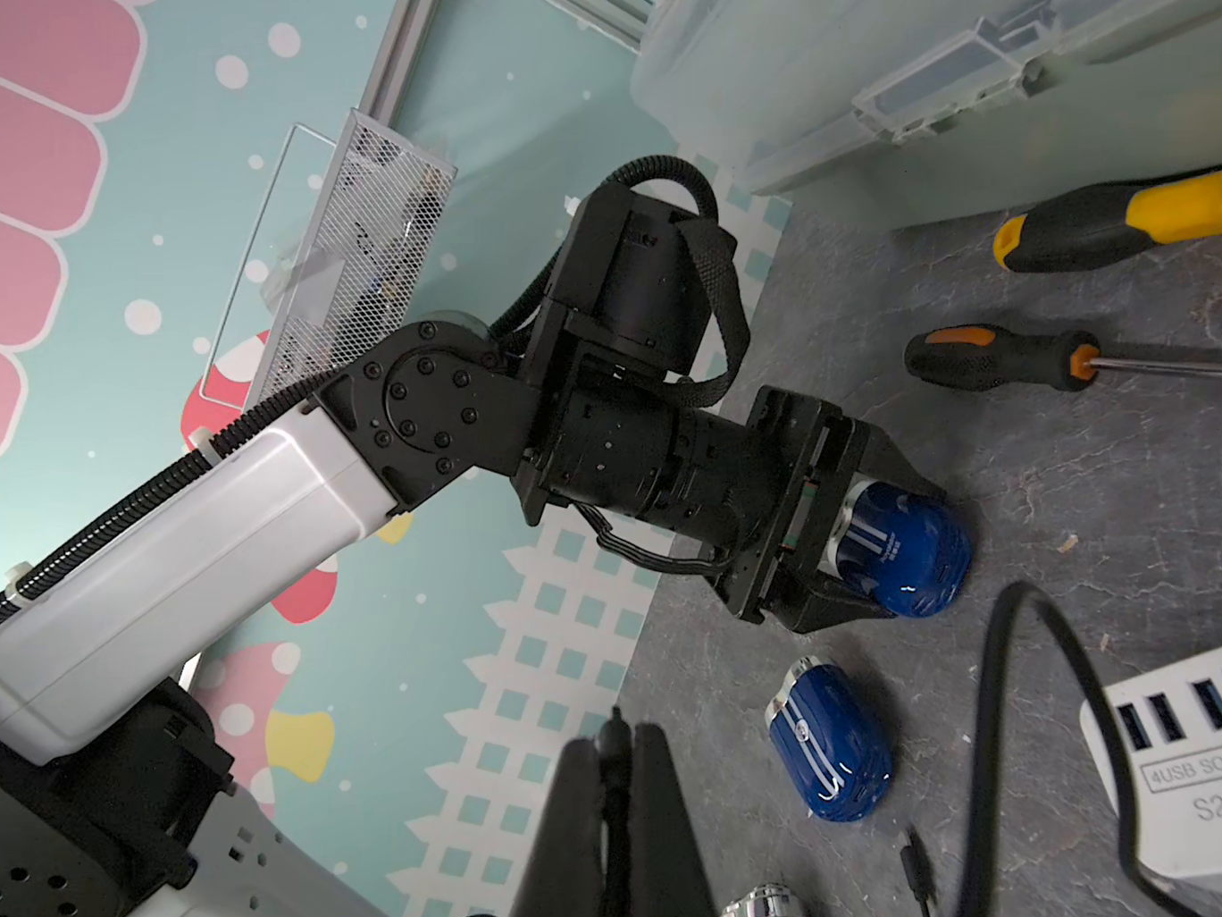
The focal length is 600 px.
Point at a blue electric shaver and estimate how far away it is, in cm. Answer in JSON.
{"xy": [908, 548], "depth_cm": 28.7}
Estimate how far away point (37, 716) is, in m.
0.225
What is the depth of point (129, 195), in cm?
56.6
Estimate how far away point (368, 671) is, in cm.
64.9
